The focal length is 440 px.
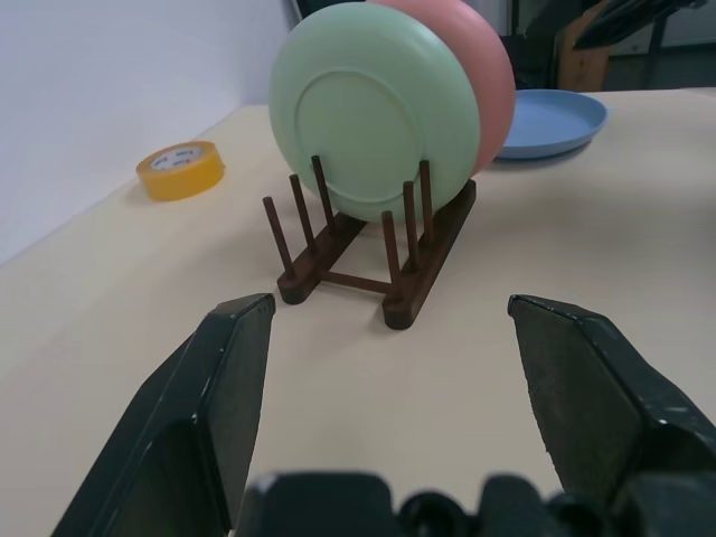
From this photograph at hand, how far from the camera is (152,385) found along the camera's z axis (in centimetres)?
6.4

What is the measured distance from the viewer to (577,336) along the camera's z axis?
75 mm

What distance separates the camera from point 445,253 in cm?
37.0

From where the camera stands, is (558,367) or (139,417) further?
(558,367)

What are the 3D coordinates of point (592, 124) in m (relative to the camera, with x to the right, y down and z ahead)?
(0.280, -0.176, 0.521)

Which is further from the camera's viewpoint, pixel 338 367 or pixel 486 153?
pixel 486 153

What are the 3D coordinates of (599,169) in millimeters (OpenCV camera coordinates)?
(250, -107, 454)

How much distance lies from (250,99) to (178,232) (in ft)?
1.43

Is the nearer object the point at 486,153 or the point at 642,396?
the point at 642,396

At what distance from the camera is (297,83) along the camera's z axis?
1.056 ft

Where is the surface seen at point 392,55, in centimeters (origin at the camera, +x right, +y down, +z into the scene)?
(2.2, -14.1, 28.4)

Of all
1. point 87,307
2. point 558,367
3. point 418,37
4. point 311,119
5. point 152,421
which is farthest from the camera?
point 87,307

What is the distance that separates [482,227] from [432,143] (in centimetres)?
12.0

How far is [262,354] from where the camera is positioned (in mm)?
92

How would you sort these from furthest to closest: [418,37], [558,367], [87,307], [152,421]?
[87,307] → [418,37] → [558,367] → [152,421]

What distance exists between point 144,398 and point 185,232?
45.8 cm

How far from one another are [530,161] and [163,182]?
43.6cm

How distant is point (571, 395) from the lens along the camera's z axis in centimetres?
7.7

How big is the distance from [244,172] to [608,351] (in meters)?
0.58

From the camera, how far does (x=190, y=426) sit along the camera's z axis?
0.197 ft

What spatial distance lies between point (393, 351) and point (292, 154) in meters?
0.18

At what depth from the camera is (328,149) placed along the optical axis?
1.149 feet

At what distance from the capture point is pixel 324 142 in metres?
0.35
